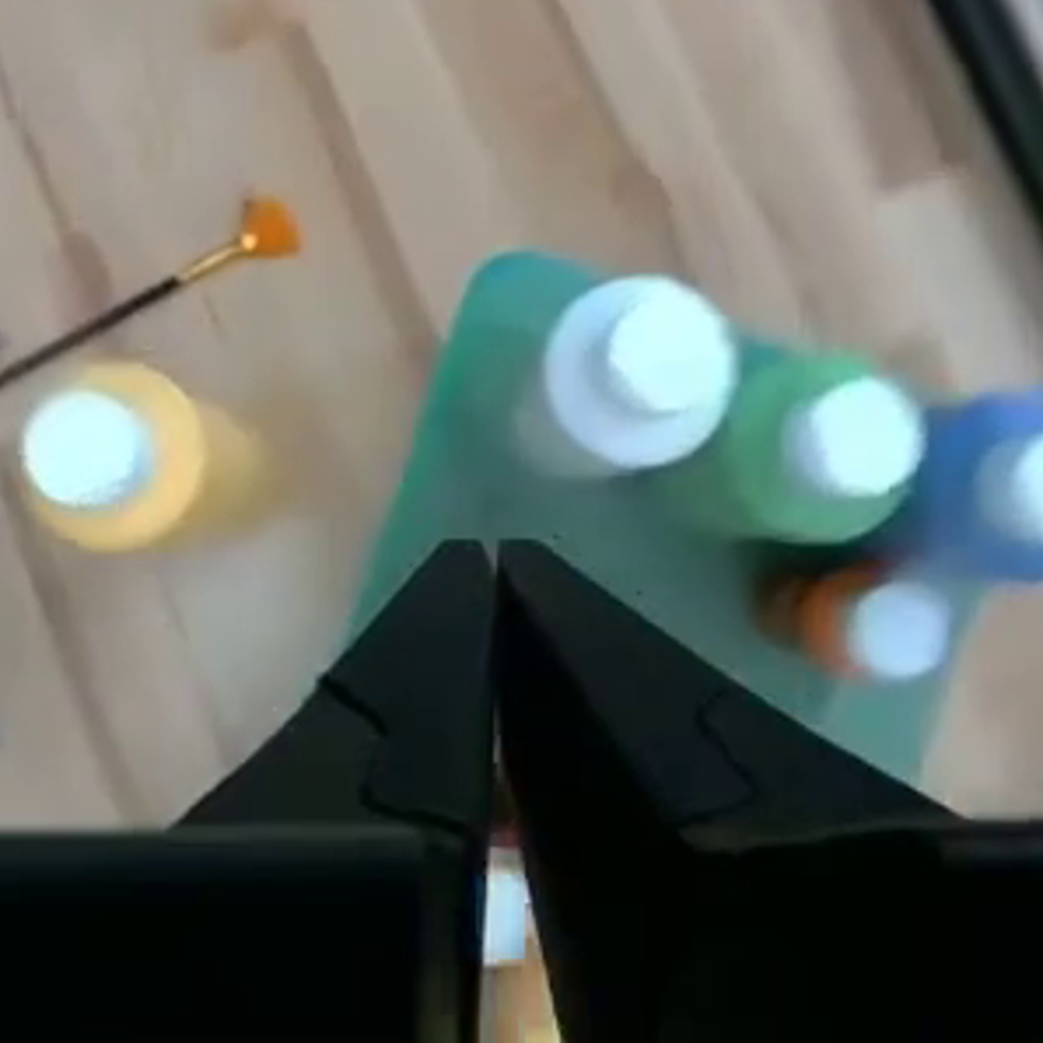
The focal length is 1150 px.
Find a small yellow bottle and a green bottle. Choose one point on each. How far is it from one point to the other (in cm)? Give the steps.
Small yellow bottle: pixel (145, 467), depth ≈ 28.3 cm
Green bottle: pixel (799, 481), depth ≈ 28.1 cm
Gap across the image ≈ 16.2 cm
Depth gap = 28.3 - 28.1 = 0.2 cm
Straight-line distance = sqrt(gap across the image^2 + depth gap^2) = sqrt(16.2^2 + 0.2^2) = 16.2 cm
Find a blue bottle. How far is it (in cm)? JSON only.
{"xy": [1030, 470], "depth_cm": 26.3}
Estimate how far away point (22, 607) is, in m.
0.428
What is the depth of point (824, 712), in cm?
41.9
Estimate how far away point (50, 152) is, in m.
0.448
